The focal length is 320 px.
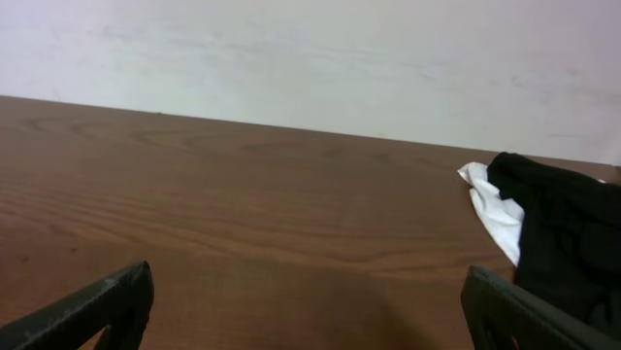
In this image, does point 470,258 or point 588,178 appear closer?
point 470,258

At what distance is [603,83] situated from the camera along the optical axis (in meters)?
0.533

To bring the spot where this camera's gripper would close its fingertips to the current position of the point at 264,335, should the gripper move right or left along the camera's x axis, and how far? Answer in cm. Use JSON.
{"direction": "left", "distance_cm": 3.5}

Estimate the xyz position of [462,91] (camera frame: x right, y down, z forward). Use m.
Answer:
(0.276, -0.146, 0.559)

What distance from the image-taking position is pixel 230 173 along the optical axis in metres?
0.462

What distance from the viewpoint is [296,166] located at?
1.627 feet

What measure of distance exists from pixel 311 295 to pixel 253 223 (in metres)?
0.118

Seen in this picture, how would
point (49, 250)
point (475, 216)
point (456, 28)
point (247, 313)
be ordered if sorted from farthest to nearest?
point (456, 28) → point (475, 216) → point (49, 250) → point (247, 313)

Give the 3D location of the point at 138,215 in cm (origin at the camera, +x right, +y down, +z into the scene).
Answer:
(-19.7, 4.8, 36.5)

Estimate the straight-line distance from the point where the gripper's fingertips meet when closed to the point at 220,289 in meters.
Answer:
0.222

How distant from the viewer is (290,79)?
573mm

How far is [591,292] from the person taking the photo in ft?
0.987

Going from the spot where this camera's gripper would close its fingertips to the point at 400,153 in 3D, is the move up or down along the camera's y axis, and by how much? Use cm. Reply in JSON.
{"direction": "up", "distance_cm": 7.2}

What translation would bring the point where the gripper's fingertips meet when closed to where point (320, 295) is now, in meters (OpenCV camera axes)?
(0.012, 0.078, 0.199)

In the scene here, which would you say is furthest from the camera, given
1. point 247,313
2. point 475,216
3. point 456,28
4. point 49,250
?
point 456,28

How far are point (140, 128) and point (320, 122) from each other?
329 mm

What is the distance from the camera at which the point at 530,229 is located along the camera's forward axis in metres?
0.375

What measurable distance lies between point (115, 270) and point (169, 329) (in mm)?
89

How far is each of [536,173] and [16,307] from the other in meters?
0.597

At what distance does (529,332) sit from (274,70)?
1.829 ft

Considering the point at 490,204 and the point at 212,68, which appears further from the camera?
the point at 212,68

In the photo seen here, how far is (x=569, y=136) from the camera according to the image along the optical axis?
22.97 inches

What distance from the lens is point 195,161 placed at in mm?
481

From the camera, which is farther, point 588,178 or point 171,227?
point 588,178

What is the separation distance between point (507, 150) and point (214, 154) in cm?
54.8

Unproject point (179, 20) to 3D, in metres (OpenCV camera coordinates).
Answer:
(-0.220, -0.263, 0.538)

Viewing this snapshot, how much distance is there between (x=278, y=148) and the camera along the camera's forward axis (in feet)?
1.784
